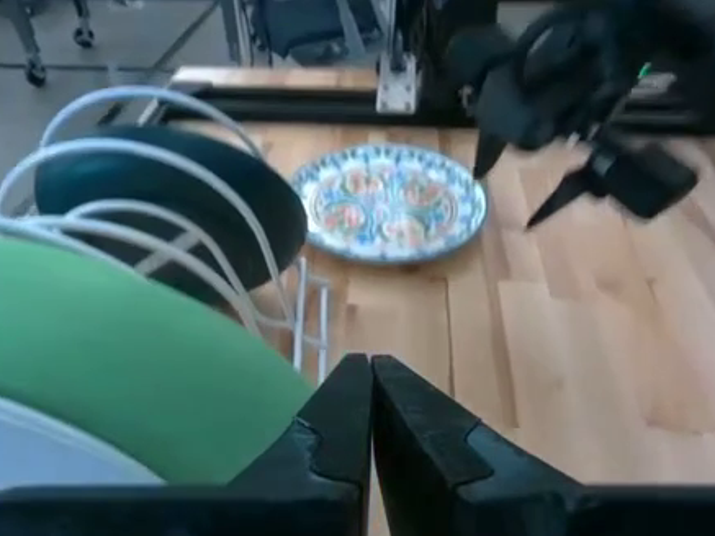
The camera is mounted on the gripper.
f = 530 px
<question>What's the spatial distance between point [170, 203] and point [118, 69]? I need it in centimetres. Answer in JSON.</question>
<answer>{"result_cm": 294.9}</answer>
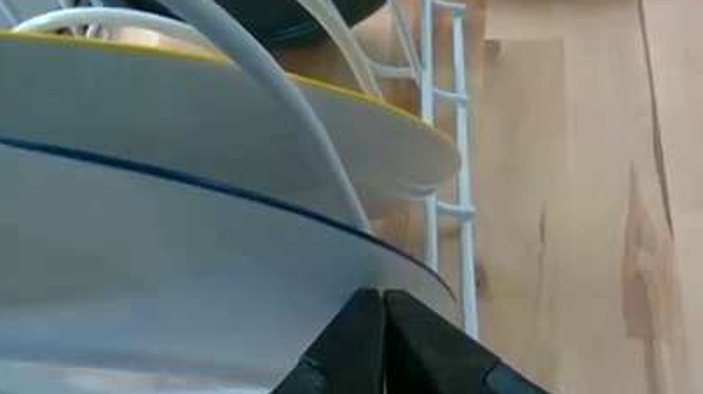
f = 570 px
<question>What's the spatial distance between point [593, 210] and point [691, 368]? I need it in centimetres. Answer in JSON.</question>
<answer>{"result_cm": 7.8}</answer>
